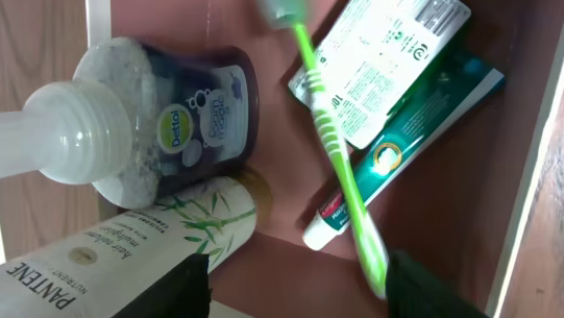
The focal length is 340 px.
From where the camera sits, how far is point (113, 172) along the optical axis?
0.476 feet

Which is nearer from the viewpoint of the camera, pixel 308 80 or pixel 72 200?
pixel 308 80

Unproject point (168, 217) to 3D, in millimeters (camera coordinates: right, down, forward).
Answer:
(-56, 29, 168)

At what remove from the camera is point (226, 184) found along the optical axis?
21.1 centimetres

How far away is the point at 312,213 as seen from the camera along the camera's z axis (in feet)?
0.765

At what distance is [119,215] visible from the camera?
0.564 ft

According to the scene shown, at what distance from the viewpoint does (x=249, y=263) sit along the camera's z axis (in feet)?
0.716

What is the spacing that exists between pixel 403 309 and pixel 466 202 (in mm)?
134

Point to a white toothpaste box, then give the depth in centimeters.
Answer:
(387, 39), 16.2 centimeters

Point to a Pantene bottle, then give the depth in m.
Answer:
(111, 268), 0.137 m

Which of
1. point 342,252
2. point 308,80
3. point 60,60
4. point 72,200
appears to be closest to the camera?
point 308,80

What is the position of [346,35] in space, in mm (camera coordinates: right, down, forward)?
(33, -63, 170)

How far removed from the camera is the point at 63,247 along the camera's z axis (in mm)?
143

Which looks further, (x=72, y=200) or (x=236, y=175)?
(x=72, y=200)

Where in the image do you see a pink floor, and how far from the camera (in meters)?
[455, 179], 0.188 meters

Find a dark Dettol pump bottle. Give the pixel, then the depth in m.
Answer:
(179, 118), 0.161 m

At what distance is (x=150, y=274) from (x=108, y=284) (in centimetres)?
1.7

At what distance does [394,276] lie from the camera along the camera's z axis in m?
0.085

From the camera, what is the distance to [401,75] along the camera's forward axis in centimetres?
16.3

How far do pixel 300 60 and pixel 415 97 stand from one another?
0.246 feet

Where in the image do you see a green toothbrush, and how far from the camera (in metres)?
(335, 154), 0.185 metres

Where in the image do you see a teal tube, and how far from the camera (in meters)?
(419, 118), 0.178 meters

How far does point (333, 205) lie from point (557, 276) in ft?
0.413
